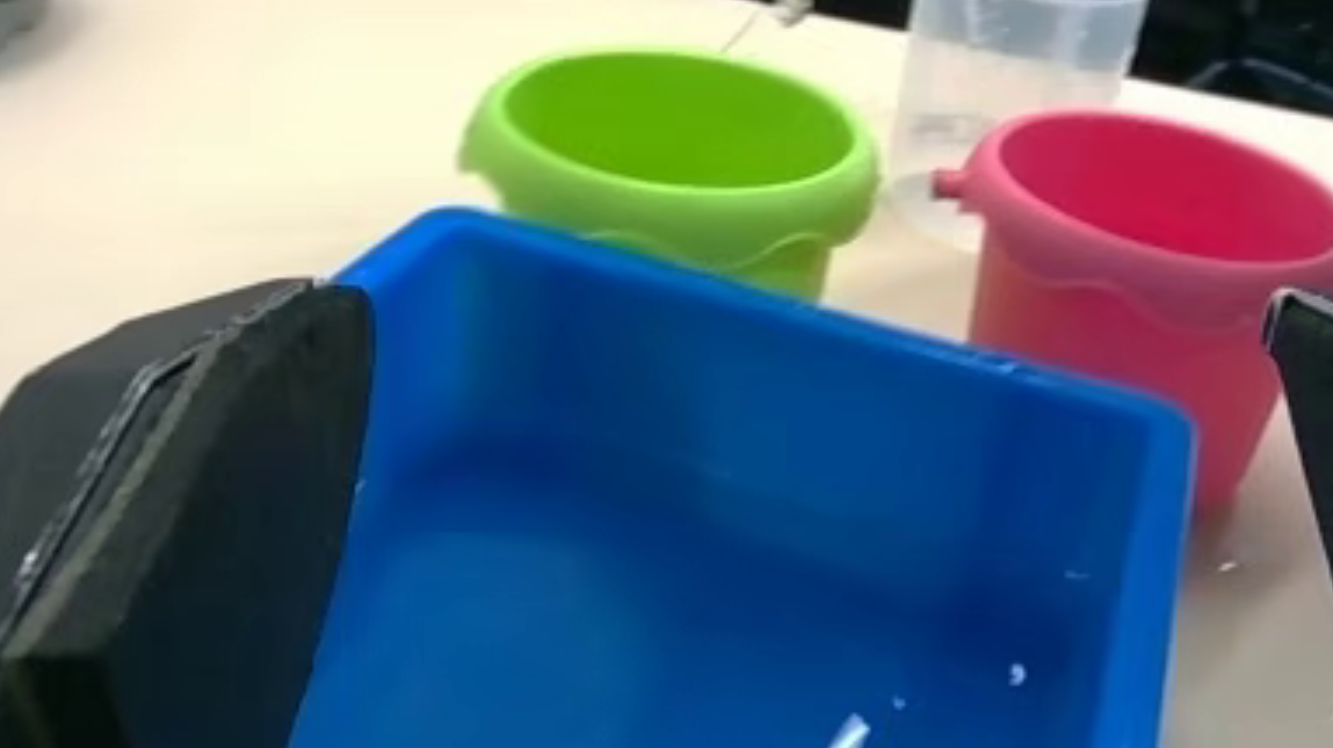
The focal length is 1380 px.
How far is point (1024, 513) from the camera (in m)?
0.331
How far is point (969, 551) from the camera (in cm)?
33.9
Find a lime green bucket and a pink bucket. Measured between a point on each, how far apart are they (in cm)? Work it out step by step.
Lime green bucket: pixel (666, 151), depth ≈ 46.5 cm
Pink bucket: pixel (1139, 252), depth ≈ 35.8 cm
Difference in the image plane ≈ 13.5 cm
Depth difference = 46.5 − 35.8 = 10.7 cm
Distance = √(difference in the image plane² + depth difference²) = √(13.5² + 10.7²) = 17.2 cm
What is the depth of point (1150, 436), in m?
0.315
